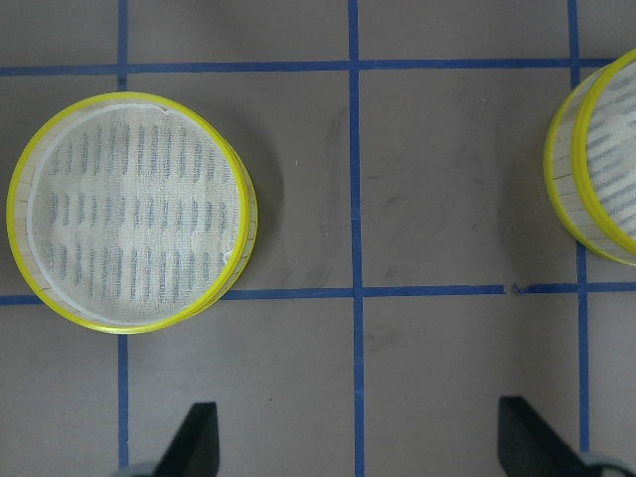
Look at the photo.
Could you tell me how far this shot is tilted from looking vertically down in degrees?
1

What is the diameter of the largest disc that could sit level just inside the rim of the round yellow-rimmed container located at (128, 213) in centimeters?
21

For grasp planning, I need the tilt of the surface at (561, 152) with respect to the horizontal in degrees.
89

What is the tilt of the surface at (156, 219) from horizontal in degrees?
2

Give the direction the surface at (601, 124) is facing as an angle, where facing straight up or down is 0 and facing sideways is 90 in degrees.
3

